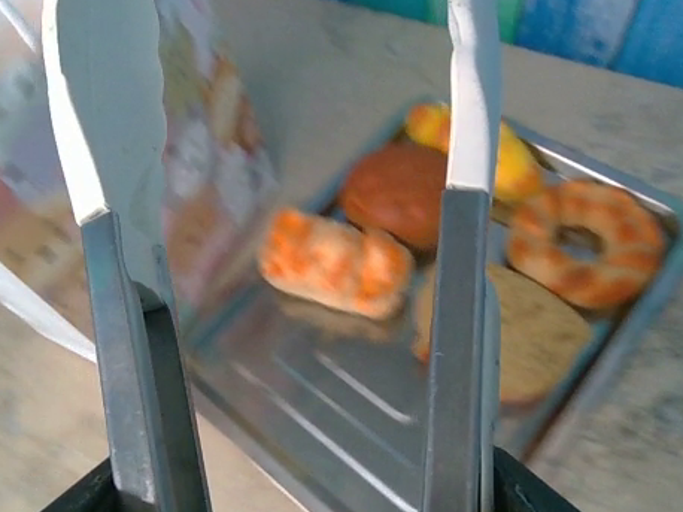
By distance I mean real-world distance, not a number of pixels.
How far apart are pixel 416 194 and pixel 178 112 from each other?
7.42 inches

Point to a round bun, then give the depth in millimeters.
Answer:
[395,193], 445 millimeters

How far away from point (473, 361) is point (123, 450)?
0.050 meters

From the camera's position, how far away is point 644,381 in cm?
40.1

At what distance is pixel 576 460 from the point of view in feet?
1.241

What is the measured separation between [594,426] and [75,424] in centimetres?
36.6

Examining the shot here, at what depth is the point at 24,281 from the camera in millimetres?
288

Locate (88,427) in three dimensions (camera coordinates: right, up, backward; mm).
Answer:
(-188, -128, -417)

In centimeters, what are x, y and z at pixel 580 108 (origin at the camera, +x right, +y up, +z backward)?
(20.9, 12.9, -53.2)

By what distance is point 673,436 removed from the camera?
1.252 feet

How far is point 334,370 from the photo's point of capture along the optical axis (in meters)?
0.424

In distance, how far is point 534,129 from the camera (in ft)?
1.723

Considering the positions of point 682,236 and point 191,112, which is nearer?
point 191,112

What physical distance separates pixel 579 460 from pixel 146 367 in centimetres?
36.3

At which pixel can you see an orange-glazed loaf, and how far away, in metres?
(336, 260), 0.417 metres

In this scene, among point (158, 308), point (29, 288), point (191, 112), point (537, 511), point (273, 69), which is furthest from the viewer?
point (273, 69)

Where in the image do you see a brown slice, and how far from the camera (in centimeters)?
[537, 335], 39.9 centimeters

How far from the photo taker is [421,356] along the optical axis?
0.421m

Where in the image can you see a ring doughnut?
[582,238]

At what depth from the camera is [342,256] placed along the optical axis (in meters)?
0.418

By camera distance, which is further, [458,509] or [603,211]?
[603,211]
